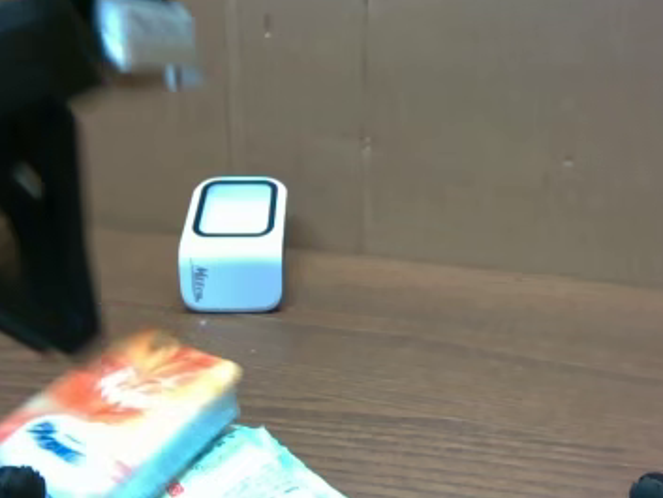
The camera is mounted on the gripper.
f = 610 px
the small white box-shaped plastic scanner at pixel (231, 243) measured width - 87mm.
less depth (the small white box-shaped plastic scanner at pixel (231, 243) vs the packet at pixel (113, 429)) - The packet.
